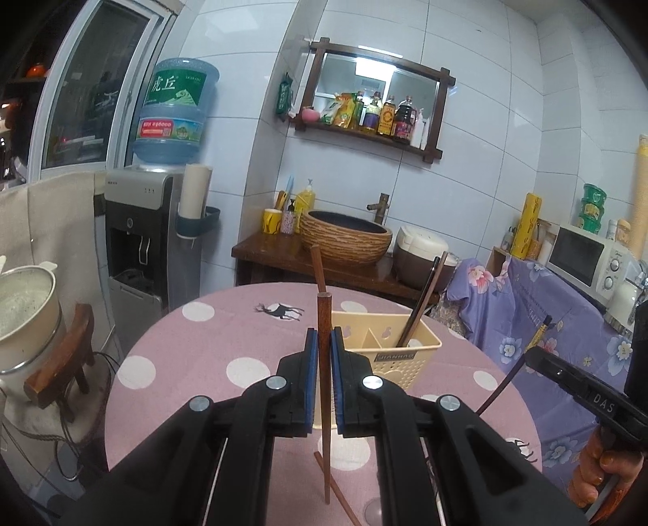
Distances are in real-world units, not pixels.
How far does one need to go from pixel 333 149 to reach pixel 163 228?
0.875 m

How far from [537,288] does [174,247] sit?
1.466 m

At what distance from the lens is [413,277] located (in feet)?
2.747

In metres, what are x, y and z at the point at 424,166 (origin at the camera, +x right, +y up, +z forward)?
(0.513, 0.543, 1.125)

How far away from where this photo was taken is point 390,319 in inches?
12.47

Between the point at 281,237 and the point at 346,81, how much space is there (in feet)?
2.918

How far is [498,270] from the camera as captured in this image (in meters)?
1.166

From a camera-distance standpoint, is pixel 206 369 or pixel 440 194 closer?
pixel 206 369

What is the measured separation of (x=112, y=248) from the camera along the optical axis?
67.0 cm

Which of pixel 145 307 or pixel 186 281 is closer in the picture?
pixel 145 307

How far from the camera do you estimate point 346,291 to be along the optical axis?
72.5 cm

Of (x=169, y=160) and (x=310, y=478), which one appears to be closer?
(x=310, y=478)

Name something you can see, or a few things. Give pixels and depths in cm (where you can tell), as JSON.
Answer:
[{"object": "cream divided utensil holder", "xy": [405, 352], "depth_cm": 25.3}, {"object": "pink dotted table", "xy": [203, 356], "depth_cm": 35.9}, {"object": "rice cooker", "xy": [421, 253], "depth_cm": 79.3}, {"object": "water dispenser", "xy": [142, 243]}, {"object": "woven basin", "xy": [346, 239], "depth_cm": 85.4}, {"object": "reddish-brown wooden chopstick", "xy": [325, 316], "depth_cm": 11.3}]

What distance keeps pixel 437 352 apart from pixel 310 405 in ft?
1.770

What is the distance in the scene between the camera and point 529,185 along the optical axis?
41.83 inches

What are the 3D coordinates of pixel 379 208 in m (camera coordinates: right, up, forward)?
(0.263, 0.300, 1.139)

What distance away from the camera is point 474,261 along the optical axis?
0.927 meters

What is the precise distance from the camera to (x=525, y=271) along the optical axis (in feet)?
2.972
